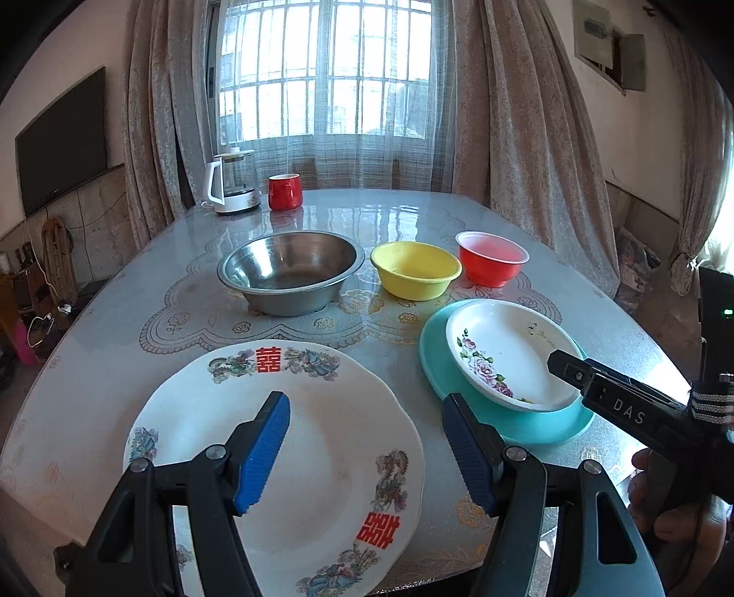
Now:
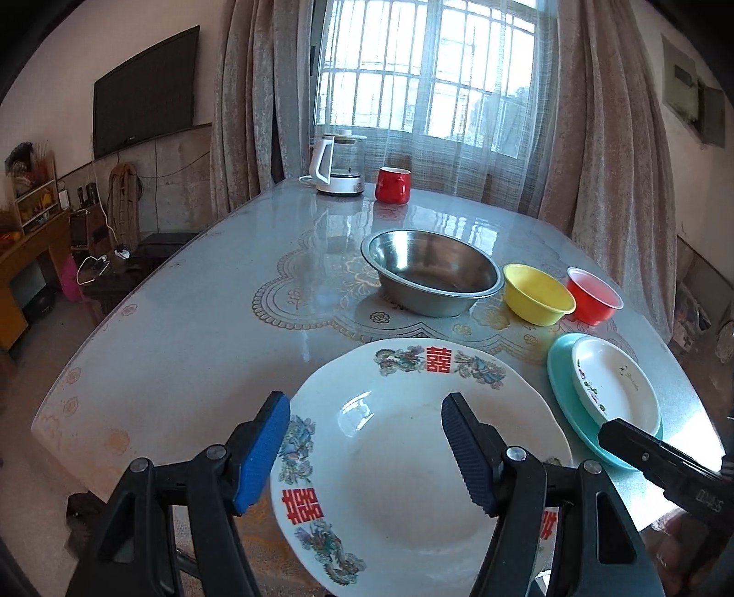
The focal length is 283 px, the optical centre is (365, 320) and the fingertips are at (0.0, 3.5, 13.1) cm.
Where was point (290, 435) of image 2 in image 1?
[137, 444]
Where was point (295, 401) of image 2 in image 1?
[141, 415]
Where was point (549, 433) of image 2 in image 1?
[392, 420]
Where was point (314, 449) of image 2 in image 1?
[157, 455]
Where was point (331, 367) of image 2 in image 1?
[171, 381]
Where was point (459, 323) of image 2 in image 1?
[322, 317]
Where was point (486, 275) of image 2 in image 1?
[349, 260]
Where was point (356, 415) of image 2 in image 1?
[192, 423]
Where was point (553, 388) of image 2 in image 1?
[423, 367]
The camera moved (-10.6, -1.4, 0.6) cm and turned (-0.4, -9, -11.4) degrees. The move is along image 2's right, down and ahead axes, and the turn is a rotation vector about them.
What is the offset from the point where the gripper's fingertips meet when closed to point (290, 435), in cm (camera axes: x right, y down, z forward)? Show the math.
Same point in image 1: (137, 444)
Lens distortion: too large to triangulate
Estimated depth ~ 15.4 cm
Right of the camera ~ -4.5 cm
Down from the camera ~ 6.8 cm
From the fingertips = (right, down, depth) - fingertips = (-4.5, 6.8, 15.4) - (0.0, 3.5, 13.1) = (-4.5, 3.3, 2.3) cm
Would the fingertips close on that exact spot? no
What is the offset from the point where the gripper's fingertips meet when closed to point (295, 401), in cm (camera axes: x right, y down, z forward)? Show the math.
Same point in image 1: (141, 415)
Lens distortion: too large to triangulate
Estimated depth ~ 17.1 cm
Right of the camera ~ -4.5 cm
Down from the camera ~ 5.2 cm
From the fingertips = (right, down, depth) - fingertips = (-4.5, 5.2, 17.1) - (0.0, 3.5, 13.1) = (-4.5, 1.7, 4.0) cm
Would the fingertips close on that exact spot? no
